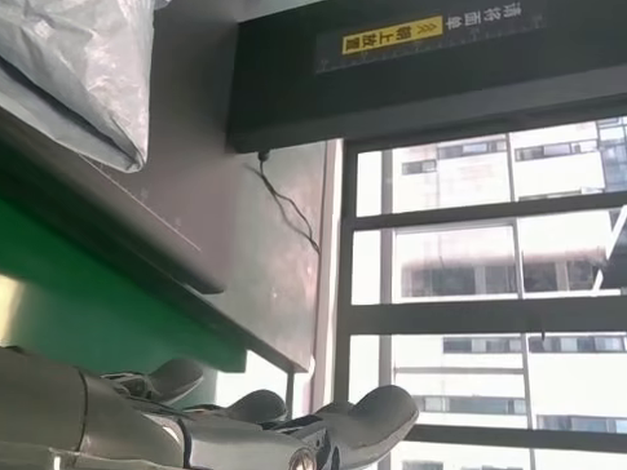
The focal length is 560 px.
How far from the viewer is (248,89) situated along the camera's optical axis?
56.1cm

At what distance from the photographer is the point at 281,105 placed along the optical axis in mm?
539

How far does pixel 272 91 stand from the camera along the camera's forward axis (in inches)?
21.66

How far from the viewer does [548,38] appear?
474 mm

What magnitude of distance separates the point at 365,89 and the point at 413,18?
8.1 centimetres

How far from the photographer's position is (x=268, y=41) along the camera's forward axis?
57.7 centimetres

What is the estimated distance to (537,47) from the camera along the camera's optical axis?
47.5 centimetres

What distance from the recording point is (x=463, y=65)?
19.34 inches

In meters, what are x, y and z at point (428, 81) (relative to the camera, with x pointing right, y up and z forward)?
(0.097, 0.131, 0.496)

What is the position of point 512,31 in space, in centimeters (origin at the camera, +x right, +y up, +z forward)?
(16.4, 16.9, 48.8)

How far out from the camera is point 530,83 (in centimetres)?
46.9

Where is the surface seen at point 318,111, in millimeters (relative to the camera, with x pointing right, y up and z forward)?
(3, 113, 522)

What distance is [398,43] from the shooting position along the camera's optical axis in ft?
1.71
